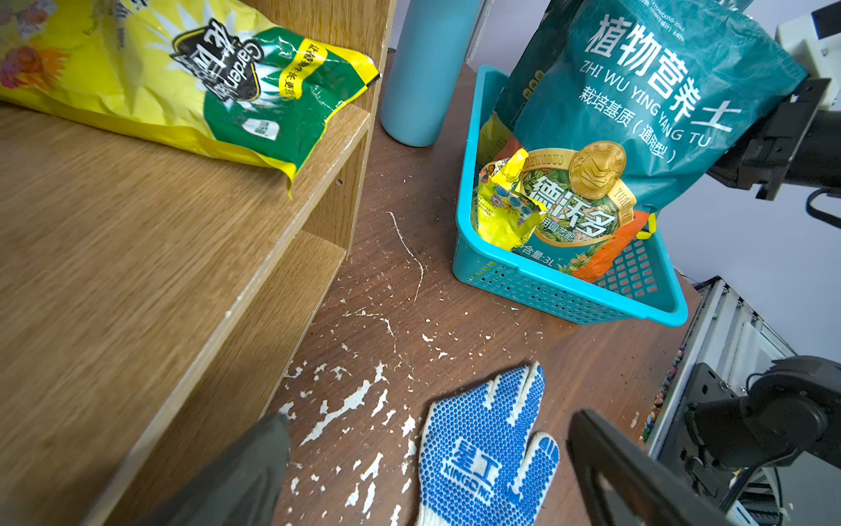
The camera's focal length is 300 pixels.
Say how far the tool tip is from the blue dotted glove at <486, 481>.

21.3 centimeters

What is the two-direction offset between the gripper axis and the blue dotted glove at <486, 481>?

right by 5.4 centimeters, down by 18.8 centimeters

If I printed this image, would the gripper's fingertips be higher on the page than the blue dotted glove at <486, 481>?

yes

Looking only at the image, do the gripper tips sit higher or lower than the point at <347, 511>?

higher

